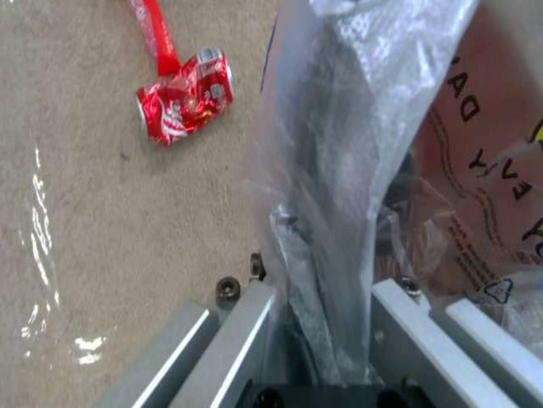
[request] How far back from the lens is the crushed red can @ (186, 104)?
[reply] about 379 mm
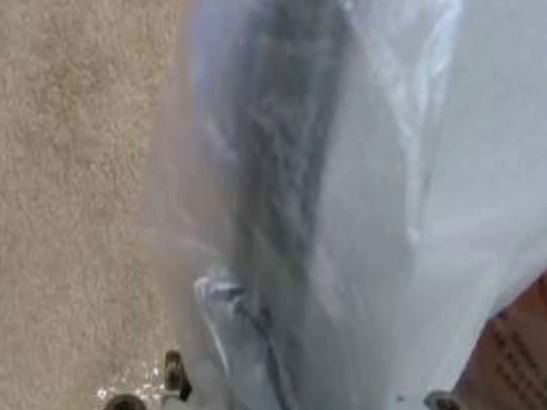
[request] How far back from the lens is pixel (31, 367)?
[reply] about 338 mm
